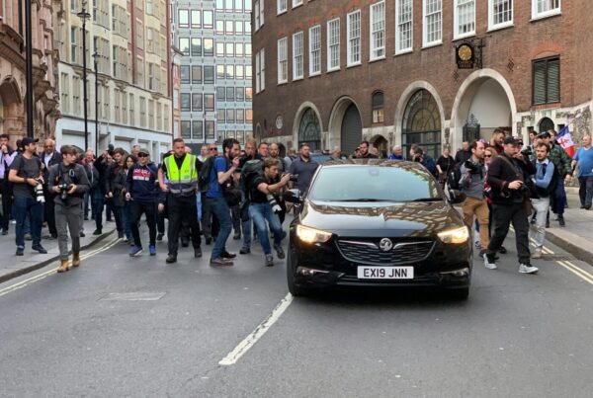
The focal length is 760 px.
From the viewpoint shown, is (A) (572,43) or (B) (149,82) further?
(B) (149,82)

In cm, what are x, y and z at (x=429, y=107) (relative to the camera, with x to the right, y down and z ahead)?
(558, -386, 3172)

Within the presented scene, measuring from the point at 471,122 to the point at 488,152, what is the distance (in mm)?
18102

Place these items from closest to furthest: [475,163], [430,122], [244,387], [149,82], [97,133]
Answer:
1. [244,387]
2. [475,163]
3. [430,122]
4. [97,133]
5. [149,82]

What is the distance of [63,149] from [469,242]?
238 inches

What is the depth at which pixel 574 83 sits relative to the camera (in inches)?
915

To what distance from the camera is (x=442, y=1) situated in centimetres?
3009

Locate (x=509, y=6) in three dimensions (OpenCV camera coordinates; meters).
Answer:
(7.43, -6.73, 26.38)

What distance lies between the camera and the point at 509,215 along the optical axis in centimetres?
971

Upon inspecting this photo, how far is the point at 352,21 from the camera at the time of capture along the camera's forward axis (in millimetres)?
36969

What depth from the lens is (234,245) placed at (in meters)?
13.7

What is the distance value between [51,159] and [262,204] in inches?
227

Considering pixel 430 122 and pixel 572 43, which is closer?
pixel 572 43

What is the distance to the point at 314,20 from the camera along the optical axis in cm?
4034

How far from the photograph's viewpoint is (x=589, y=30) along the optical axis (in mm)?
21766

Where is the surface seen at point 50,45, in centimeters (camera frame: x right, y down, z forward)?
(-1262, -787, 3884)

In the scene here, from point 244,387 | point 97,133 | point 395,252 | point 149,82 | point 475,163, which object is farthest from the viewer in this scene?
point 149,82

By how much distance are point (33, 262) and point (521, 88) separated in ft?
62.7

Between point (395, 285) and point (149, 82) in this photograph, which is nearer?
point (395, 285)

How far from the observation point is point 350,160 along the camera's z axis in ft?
31.9

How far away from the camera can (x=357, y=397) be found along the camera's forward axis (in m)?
4.74

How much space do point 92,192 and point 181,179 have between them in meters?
6.88

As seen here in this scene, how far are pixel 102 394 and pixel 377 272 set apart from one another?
324 centimetres
